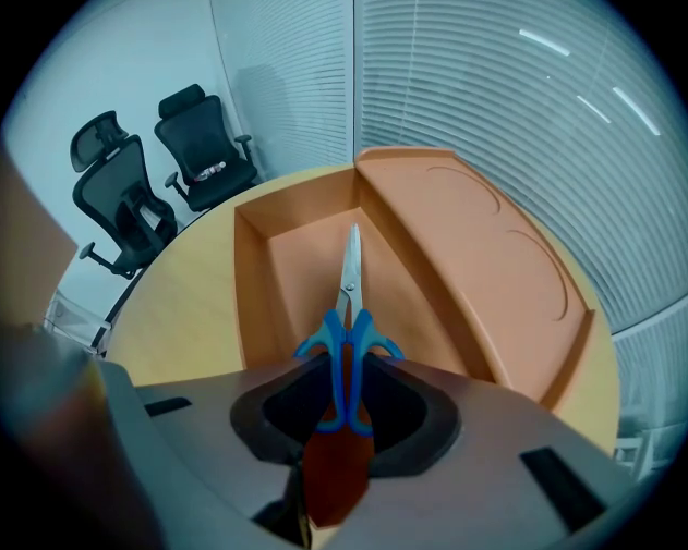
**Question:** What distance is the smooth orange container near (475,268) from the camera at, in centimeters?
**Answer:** about 9 cm

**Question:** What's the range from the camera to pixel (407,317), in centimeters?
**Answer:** about 13 cm

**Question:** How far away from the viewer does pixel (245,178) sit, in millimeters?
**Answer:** about 867 mm

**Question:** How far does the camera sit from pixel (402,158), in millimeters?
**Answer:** about 147 mm

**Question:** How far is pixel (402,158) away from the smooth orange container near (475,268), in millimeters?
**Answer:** about 136 mm

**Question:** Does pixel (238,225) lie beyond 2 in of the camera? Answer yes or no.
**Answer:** yes

